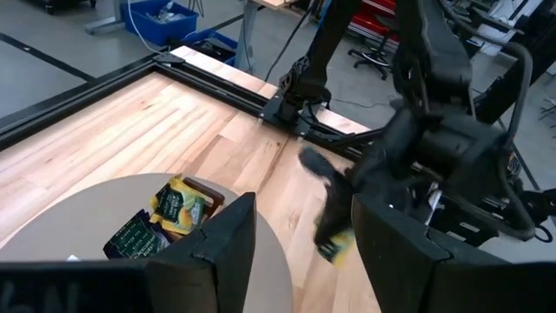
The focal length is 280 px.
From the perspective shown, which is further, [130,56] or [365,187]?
[130,56]

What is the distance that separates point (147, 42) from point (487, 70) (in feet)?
14.531

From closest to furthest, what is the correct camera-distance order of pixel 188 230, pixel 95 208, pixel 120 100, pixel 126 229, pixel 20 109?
1. pixel 126 229
2. pixel 188 230
3. pixel 95 208
4. pixel 120 100
5. pixel 20 109

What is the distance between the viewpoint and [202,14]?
3177 millimetres

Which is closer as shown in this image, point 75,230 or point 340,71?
point 75,230

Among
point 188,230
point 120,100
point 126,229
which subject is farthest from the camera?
point 120,100

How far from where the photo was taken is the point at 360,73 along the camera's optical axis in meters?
3.557

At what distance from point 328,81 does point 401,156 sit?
295.1 cm

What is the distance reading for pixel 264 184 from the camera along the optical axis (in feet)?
1.827

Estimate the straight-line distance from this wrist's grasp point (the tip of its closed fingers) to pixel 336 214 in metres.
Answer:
0.249

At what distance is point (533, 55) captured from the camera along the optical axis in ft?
1.509

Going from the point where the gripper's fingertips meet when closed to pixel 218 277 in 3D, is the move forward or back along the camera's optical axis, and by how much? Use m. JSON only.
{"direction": "back", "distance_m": 0.047}

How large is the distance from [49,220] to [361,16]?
4256 mm

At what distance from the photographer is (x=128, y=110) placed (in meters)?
0.594

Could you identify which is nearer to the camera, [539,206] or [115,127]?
[115,127]

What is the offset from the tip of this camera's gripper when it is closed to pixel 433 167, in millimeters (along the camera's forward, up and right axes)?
(179, 11, 148)

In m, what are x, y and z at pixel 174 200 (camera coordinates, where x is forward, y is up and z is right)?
(0.383, -0.056, -0.145)

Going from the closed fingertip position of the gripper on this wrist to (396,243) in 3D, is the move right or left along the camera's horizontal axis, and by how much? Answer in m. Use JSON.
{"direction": "right", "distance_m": 0.020}

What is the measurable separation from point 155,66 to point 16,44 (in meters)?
2.115

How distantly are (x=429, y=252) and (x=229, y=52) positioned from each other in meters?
2.653

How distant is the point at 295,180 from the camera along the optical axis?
59.3 cm

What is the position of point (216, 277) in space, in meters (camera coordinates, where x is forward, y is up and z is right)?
(0.061, -0.026, -0.014)

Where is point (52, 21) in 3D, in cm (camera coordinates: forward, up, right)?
(234.2, 115.9, -191.5)

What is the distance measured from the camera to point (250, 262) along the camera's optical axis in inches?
3.71

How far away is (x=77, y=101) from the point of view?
1.797 ft

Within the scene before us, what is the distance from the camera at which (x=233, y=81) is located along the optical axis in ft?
2.585

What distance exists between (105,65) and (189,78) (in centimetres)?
186.3
